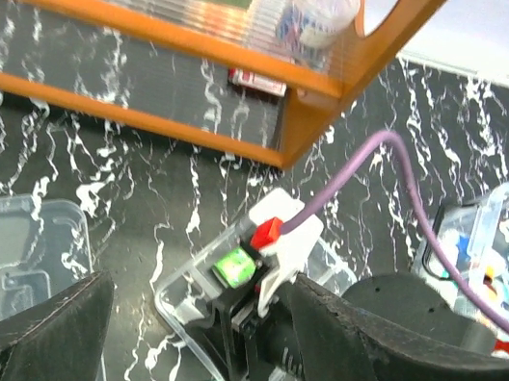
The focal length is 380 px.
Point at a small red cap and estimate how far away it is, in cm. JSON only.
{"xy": [267, 233], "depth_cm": 23.4}
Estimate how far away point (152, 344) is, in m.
0.40
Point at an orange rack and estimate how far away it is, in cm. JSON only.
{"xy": [228, 36], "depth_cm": 35.5}
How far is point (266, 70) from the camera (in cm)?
34.6
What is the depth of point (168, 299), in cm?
41.7
